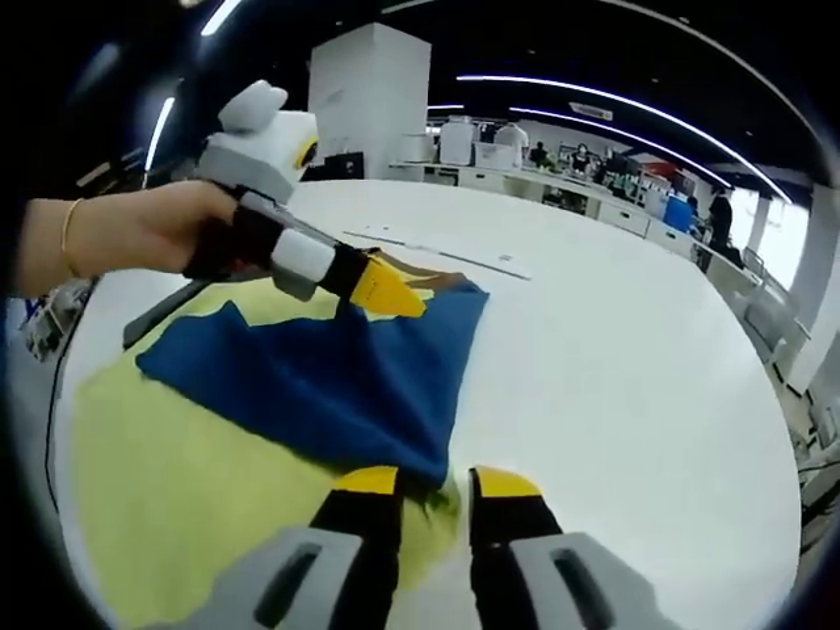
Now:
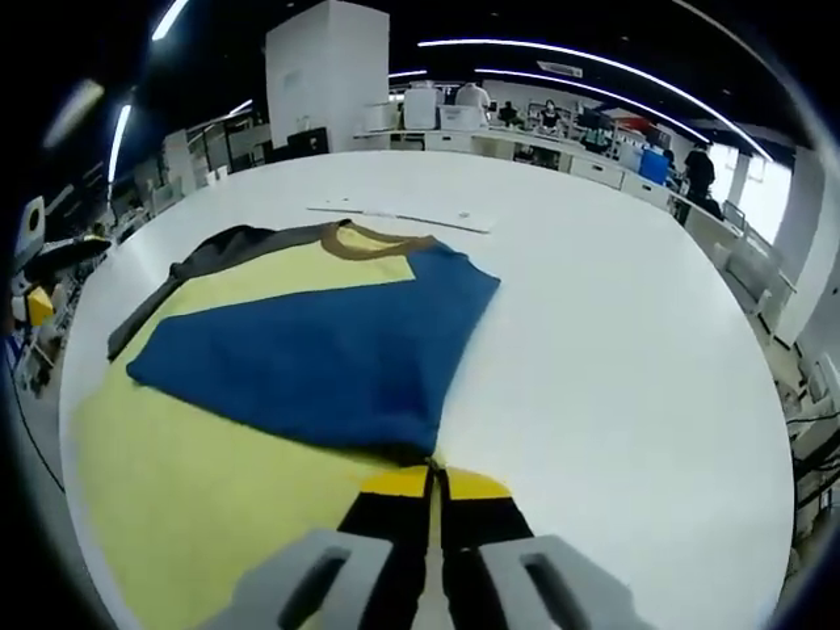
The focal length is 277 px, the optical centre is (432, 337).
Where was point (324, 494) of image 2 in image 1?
hidden
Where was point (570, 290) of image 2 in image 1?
[606, 343]
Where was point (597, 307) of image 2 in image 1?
[631, 361]
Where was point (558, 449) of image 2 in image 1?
[592, 501]
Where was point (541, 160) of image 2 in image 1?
[569, 204]
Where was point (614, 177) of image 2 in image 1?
[640, 224]
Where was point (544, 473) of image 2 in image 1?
[578, 524]
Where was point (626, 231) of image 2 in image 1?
[656, 283]
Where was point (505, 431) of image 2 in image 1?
[544, 482]
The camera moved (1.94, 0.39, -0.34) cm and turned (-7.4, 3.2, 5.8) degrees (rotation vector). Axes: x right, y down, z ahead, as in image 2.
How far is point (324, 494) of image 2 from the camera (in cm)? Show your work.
Same point in image 1: hidden, so can't triangulate
Depth ≈ 11.0 cm
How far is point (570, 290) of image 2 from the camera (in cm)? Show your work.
Same point in image 1: (606, 343)
Lens distortion: too large to triangulate
Depth ≈ 22.7 cm
